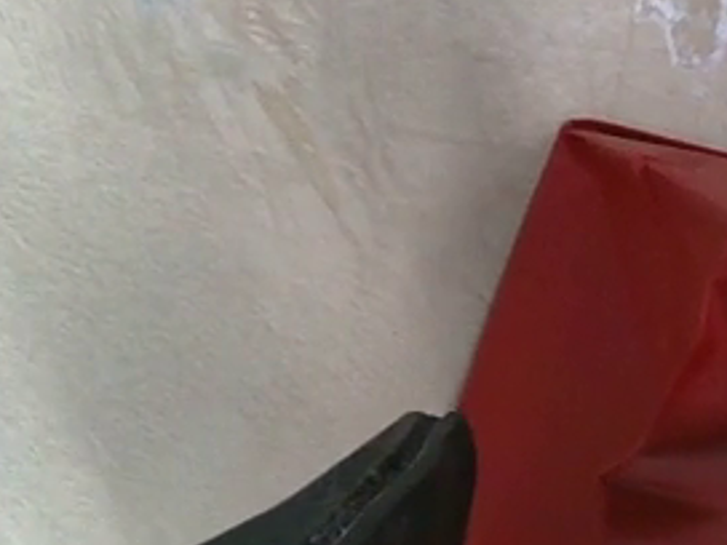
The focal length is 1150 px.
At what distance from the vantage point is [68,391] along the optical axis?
0.206 m

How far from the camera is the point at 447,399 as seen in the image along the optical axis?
0.213 meters

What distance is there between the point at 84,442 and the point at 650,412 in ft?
0.346

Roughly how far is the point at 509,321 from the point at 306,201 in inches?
1.54

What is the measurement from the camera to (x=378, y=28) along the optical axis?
194 mm

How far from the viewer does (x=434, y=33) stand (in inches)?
7.70

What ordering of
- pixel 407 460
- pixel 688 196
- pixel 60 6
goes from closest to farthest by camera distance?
pixel 407 460
pixel 688 196
pixel 60 6

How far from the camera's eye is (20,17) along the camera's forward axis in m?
0.189

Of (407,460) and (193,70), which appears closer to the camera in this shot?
(407,460)

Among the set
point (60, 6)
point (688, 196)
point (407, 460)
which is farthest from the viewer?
point (60, 6)

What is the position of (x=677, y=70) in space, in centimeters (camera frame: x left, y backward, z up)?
(-5.6, -20.1, 3.6)

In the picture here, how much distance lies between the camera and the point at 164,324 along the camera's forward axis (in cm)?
20.4

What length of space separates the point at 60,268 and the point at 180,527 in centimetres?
4.9

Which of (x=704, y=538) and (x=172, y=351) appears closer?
(x=704, y=538)

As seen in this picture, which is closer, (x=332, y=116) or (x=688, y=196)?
(x=688, y=196)

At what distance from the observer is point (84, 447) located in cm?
20.8

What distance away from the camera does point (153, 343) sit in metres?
0.205

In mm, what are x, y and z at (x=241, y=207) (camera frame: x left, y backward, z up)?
(19, -200, 11)

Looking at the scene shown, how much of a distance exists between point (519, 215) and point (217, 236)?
50mm

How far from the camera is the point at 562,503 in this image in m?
0.153

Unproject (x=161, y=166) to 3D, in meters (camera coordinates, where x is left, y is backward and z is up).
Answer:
(0.030, -0.197, 0.017)

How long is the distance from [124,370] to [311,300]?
31 millimetres

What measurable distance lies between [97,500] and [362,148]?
0.241 feet
